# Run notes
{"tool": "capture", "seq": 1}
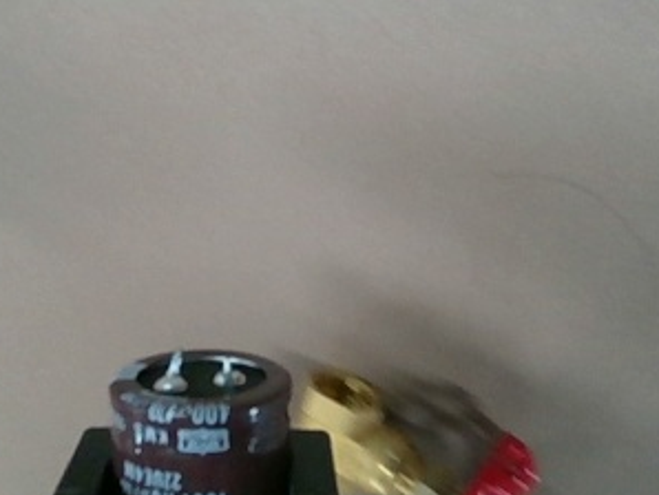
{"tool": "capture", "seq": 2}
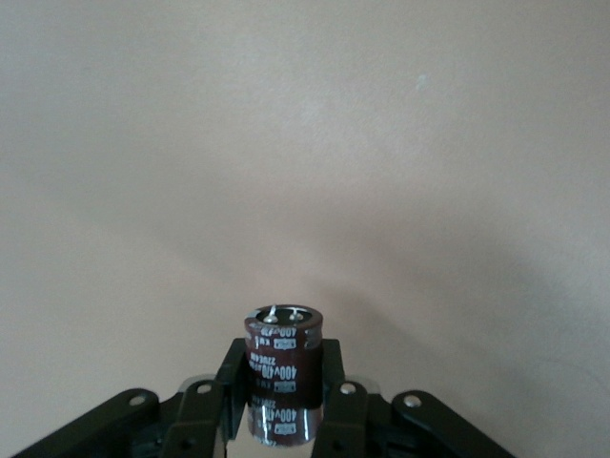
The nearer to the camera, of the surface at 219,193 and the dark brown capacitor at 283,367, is the dark brown capacitor at 283,367.
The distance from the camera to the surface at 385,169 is 225 millimetres.
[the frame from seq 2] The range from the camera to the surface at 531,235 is 213 millimetres.
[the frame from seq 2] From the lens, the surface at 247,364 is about 141 millimetres away.
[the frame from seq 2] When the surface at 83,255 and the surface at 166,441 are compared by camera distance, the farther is the surface at 83,255.
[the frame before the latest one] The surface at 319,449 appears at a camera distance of 155 millimetres.
